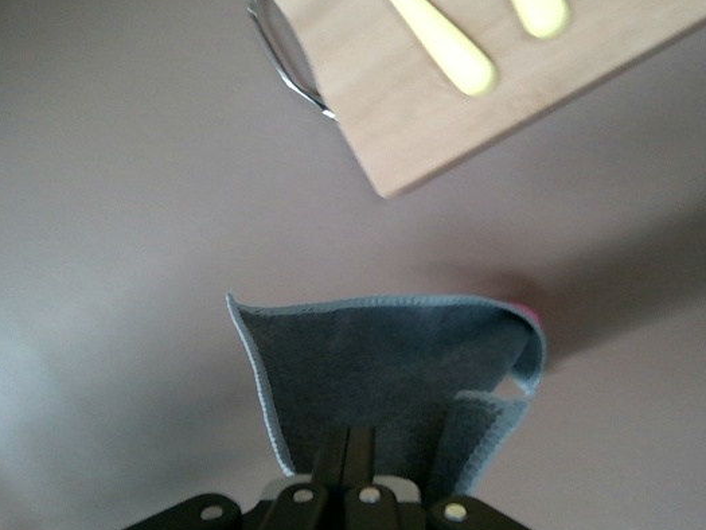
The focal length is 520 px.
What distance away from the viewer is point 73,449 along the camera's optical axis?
1.851ft

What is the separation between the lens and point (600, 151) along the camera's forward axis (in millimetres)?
291

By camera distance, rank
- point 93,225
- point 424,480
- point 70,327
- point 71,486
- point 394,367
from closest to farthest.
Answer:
point 424,480 → point 394,367 → point 93,225 → point 70,327 → point 71,486

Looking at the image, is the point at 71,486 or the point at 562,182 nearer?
the point at 562,182

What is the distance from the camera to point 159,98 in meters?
0.39

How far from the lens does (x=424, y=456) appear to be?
0.18m

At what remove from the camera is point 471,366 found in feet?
0.72

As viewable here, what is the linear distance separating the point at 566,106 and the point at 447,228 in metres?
0.10

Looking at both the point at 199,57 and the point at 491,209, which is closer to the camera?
the point at 491,209

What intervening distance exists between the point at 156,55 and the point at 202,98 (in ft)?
0.15

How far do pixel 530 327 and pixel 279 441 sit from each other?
155 millimetres

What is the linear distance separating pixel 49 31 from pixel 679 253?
1.548 ft

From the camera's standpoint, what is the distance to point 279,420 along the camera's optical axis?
0.19m

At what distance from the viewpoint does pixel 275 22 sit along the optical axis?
338 mm

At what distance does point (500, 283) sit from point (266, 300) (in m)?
0.18

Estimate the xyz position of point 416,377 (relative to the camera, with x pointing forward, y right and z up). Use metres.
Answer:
(0.211, 0.026, -0.046)

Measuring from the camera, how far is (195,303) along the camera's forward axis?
0.44 metres

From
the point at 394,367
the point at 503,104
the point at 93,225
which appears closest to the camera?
the point at 394,367

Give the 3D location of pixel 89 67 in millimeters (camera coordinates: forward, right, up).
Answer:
(407, -200, 150)

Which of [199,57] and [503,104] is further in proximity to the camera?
[199,57]

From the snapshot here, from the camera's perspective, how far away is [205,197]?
1.321ft

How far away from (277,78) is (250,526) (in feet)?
0.98

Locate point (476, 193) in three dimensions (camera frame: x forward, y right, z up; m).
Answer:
(0.325, 0.078, 0.045)
